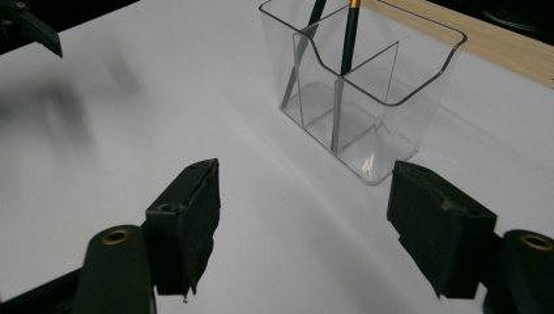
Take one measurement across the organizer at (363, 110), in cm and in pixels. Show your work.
True size ≈ 13.2 cm
Edge pixels: (268, 46), (432, 115)
Apparent size = √((432 - 268)² + (115 - 46)²) = 178 px
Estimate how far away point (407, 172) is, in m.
0.089
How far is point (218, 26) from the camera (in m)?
0.407
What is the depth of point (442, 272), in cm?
7.2
